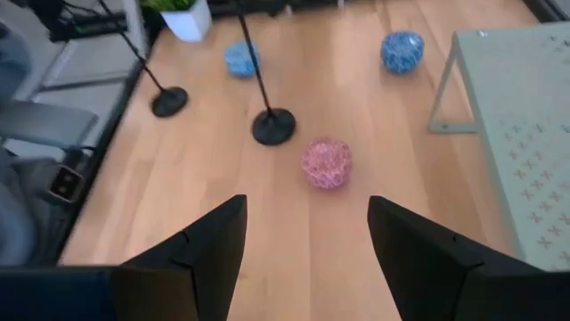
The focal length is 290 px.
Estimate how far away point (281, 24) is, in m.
0.585
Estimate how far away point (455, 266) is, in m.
0.060
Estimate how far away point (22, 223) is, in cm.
38.6
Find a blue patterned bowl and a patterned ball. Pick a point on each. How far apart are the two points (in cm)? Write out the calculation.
Blue patterned bowl: pixel (236, 54), depth ≈ 49.0 cm
Patterned ball: pixel (403, 44), depth ≈ 43.1 cm
Offset in the image plane ≈ 25.9 cm
Depth offset = 49.0 − 43.1 = 5.9 cm
Distance = √(offset in the image plane² + depth offset²) = √(25.9² + 5.9²) = 26.6 cm
